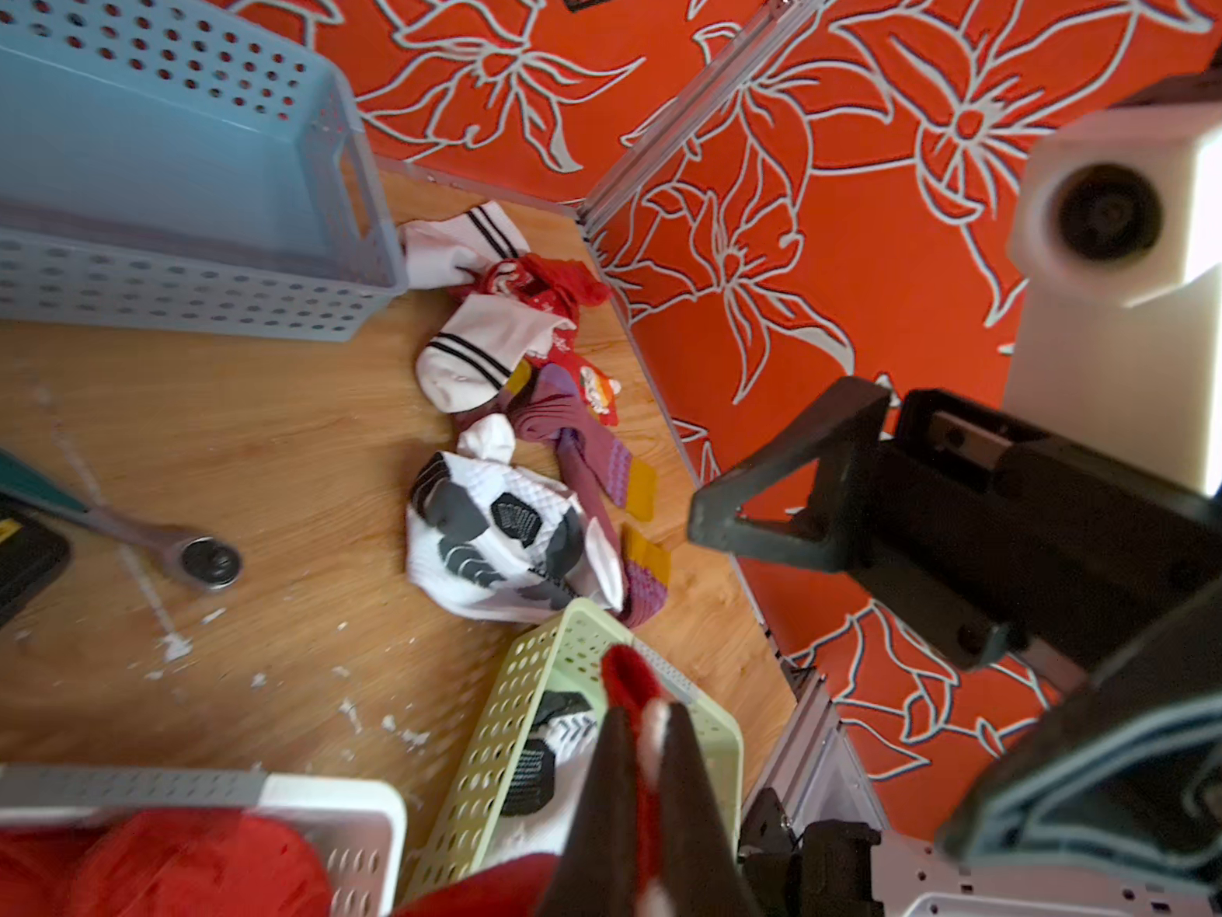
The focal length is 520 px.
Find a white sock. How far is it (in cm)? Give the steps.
Location: (498, 329)
Edge pixels: (430, 400), (527, 305)
Size in the image = sqrt((527 - 430)^2 + (400 - 305)^2) = 136 px
True size ≈ 11.9 cm
Distance = focal length * true size / size in the image = 520 * 11.9 / 136 = 45.5 cm
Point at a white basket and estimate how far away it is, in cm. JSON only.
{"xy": [348, 814], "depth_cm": 24.4}
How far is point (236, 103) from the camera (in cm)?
41.4
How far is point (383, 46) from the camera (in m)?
0.47
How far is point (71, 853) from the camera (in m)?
0.21
